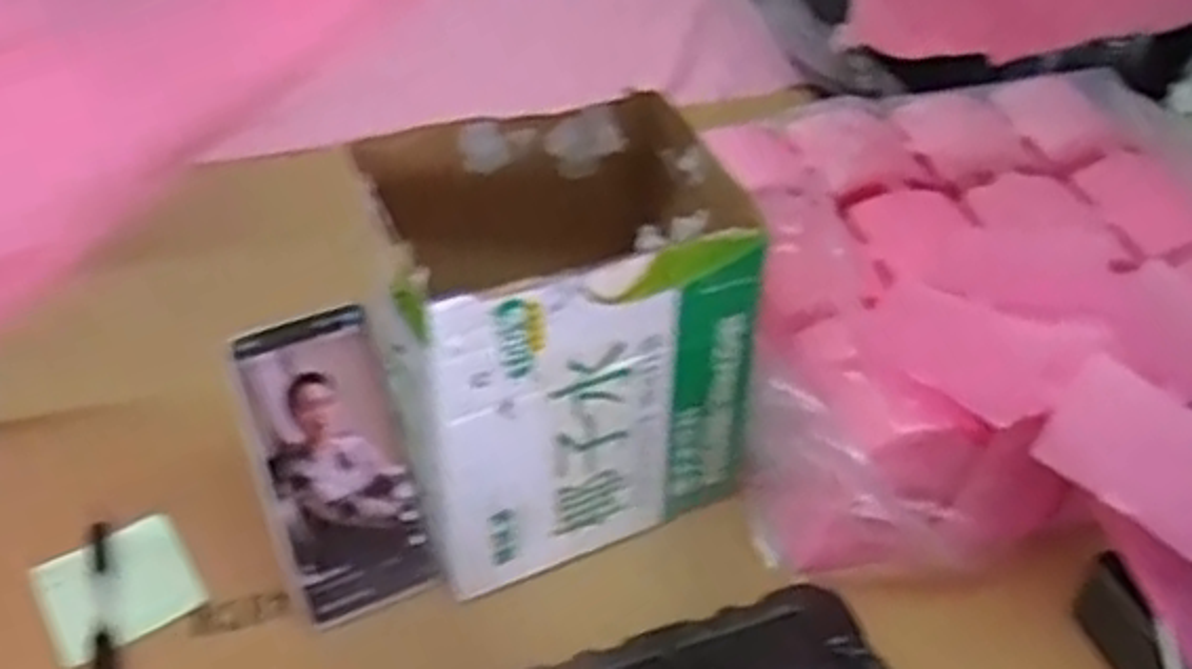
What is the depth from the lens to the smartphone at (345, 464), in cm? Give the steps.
Edges: (292, 319), (374, 607)
Real span parallel to the image plane: about 16.0 cm
Span in the image = sqrt((374 - 292)^2 + (607 - 319)^2) = 299 px
Focal length: about 1200 px
Depth = focal length * real span / span in the image = 1200 * 16.0 / 299 = 64.2 cm
